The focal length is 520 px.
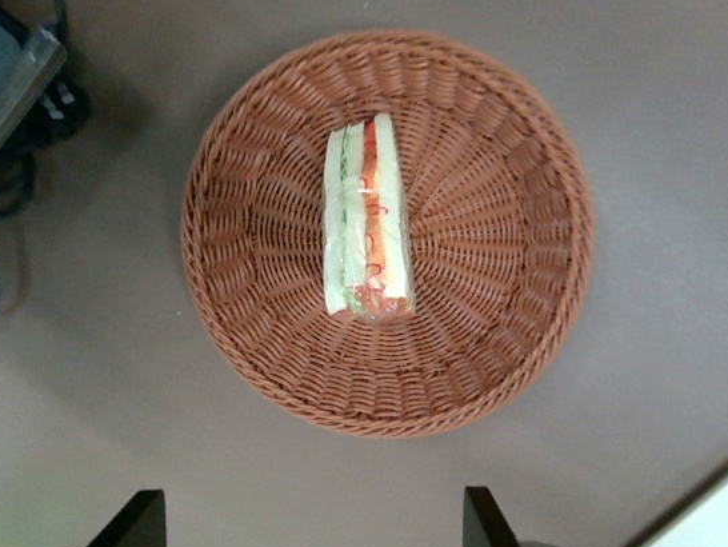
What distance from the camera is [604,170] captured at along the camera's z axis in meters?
0.393

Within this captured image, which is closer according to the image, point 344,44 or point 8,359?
point 344,44

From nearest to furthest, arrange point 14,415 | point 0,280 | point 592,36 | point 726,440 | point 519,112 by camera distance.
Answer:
1. point 519,112
2. point 592,36
3. point 726,440
4. point 0,280
5. point 14,415

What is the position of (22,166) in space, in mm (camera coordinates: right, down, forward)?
(-278, -87, 437)

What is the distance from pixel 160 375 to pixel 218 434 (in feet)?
0.247

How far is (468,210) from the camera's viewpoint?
1.284 ft

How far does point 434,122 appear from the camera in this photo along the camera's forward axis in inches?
15.14

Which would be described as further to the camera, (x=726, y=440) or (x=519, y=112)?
(x=726, y=440)

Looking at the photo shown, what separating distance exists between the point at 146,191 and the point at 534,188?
0.310 meters

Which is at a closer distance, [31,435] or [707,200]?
[707,200]

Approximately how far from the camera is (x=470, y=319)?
415 mm

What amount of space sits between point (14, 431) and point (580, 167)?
55.5 centimetres

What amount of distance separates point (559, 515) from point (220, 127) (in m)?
0.442

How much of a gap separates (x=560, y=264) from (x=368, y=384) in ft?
0.590

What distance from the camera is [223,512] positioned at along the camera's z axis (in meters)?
0.502

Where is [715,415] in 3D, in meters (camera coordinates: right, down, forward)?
(0.305, 0.123, 0.427)

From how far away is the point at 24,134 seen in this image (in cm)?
40.4

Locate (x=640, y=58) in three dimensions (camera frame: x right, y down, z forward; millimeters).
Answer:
(203, -158, 373)

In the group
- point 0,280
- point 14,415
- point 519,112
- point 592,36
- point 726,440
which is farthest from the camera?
point 14,415

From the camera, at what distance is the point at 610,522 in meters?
0.461

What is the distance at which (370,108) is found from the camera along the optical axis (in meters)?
0.385

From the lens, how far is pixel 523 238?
0.399 meters

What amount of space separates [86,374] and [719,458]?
1.898ft
